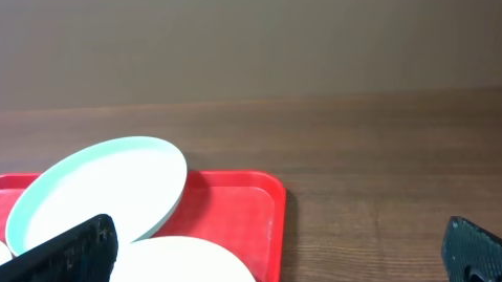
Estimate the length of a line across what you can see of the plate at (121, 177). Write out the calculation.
Physical size ≈ 18.1 cm
Edge pixels: (16, 202), (184, 184)
Size in pixels = √((184 − 16)² + (202 − 184)²) = 169 px
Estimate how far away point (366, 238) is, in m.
0.321
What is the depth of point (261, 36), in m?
0.578
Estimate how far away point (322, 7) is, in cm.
54.9
